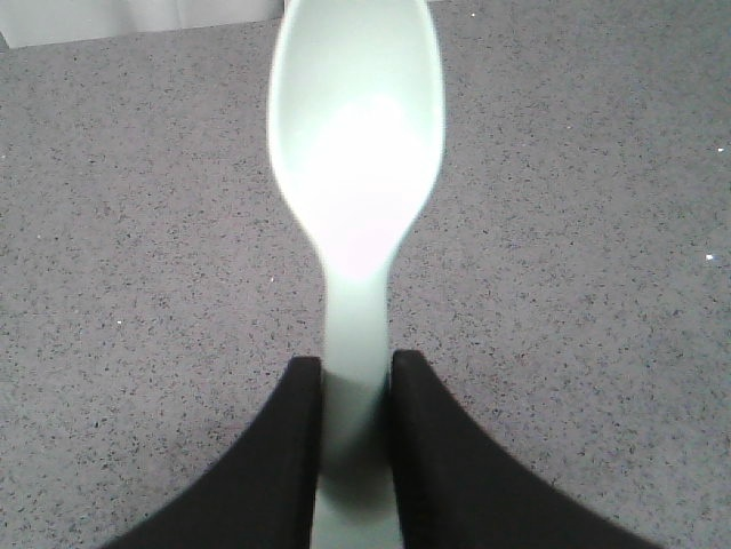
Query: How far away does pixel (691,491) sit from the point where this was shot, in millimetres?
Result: 369mm
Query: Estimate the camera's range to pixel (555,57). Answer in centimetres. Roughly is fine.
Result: 58cm
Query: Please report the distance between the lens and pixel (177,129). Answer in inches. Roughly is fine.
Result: 21in
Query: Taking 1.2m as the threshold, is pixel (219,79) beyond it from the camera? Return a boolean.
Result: False
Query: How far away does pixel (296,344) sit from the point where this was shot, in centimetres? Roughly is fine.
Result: 41cm
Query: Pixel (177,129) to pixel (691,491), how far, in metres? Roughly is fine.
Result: 0.49m
